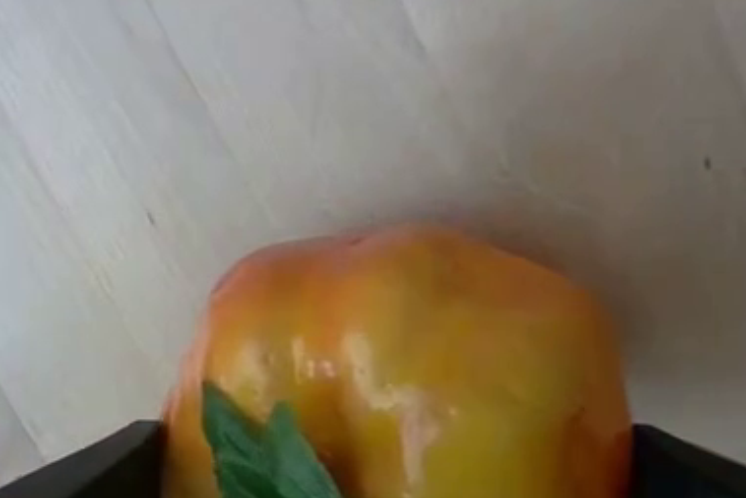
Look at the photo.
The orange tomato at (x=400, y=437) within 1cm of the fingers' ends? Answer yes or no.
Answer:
No.
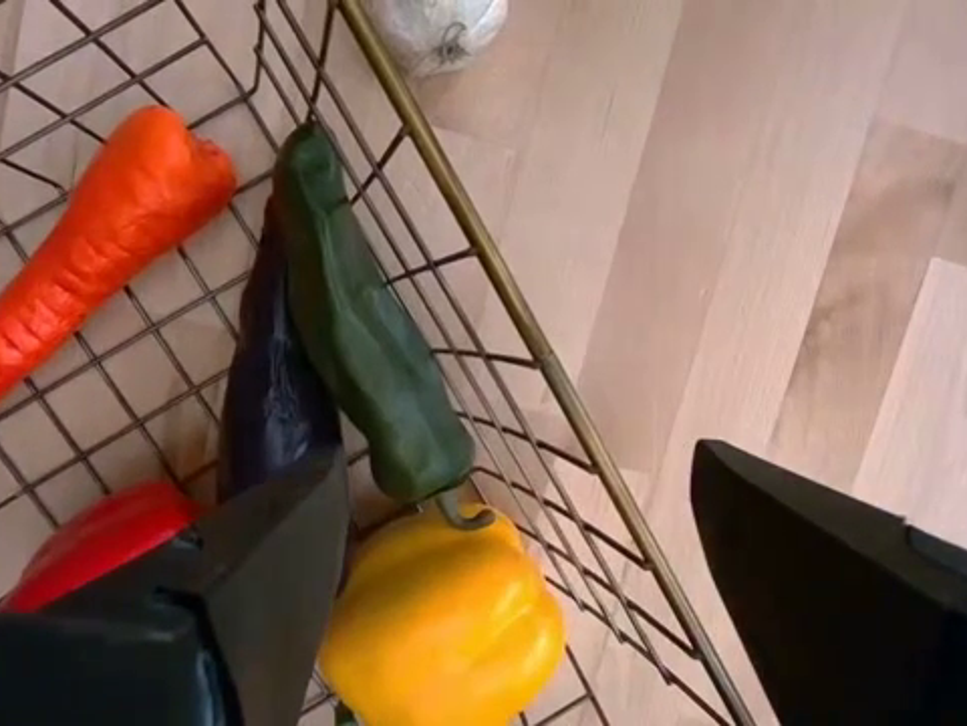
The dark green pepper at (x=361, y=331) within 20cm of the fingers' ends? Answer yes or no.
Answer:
Yes.
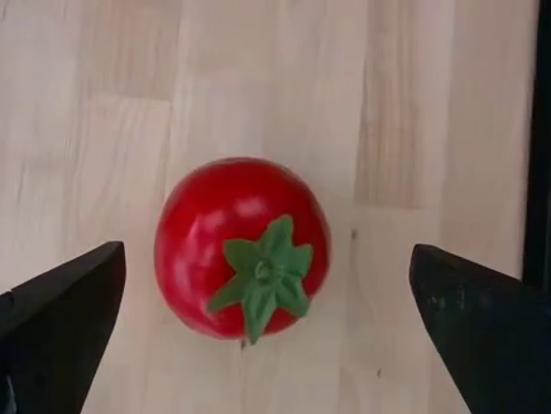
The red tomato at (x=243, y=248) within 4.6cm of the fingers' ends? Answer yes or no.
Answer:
Yes.
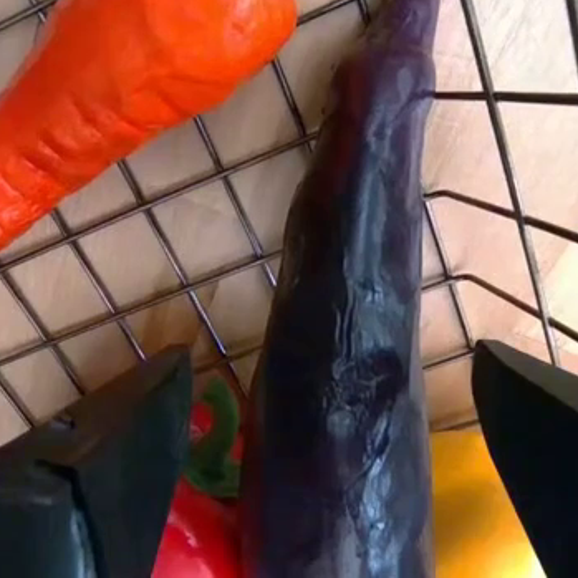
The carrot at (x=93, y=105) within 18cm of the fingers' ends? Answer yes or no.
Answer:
Yes.
